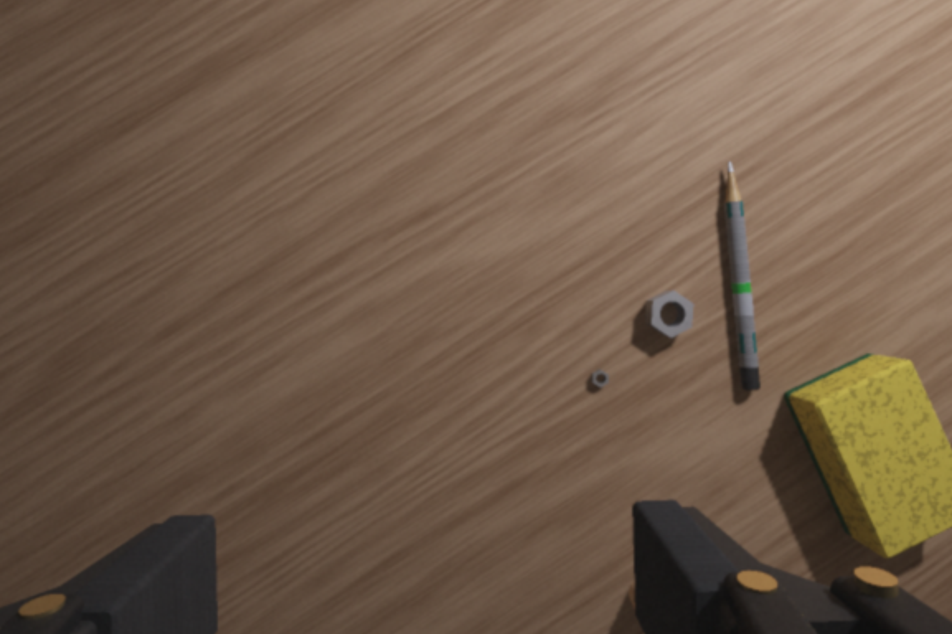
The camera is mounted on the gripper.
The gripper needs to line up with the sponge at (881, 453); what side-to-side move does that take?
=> 9.8 inches right.
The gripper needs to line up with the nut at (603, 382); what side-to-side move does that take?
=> 3.6 inches right.
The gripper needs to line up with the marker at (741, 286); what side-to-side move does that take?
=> 7.0 inches right.
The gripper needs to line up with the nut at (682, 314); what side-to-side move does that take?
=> 5.5 inches right.
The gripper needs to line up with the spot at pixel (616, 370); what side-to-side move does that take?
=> 3.9 inches right.
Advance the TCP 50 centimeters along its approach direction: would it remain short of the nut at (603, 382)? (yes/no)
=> No.
